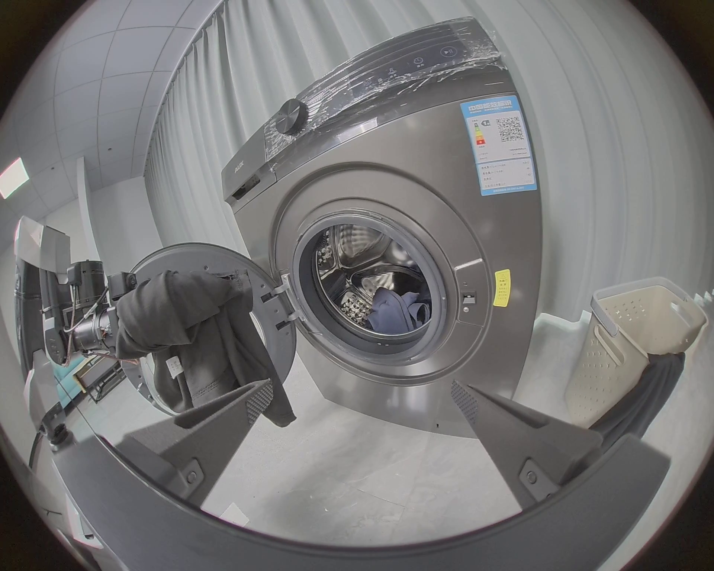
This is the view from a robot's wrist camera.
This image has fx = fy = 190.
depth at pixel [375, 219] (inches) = 11
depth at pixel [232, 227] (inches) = 51
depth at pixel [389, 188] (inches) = 10
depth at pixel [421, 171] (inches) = 8
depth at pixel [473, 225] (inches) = 8
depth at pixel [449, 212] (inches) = 9
